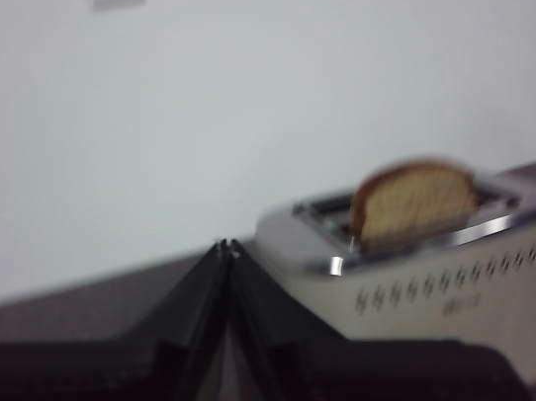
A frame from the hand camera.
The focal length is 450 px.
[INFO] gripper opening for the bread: 5.3cm.
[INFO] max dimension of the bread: 10.0cm.
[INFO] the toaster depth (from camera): 34.4cm.
